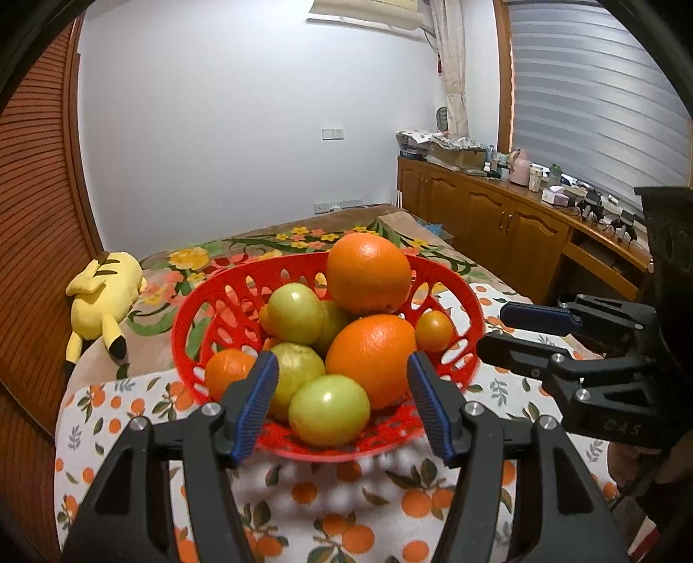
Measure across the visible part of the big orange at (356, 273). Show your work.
True size ≈ 8.0 cm
Opposite edges: (325, 272), (411, 276)
Apparent size = √((411 - 325)² + (276 - 272)²) = 86 px
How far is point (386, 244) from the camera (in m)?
0.242
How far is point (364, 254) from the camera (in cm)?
23.0
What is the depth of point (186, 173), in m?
1.516
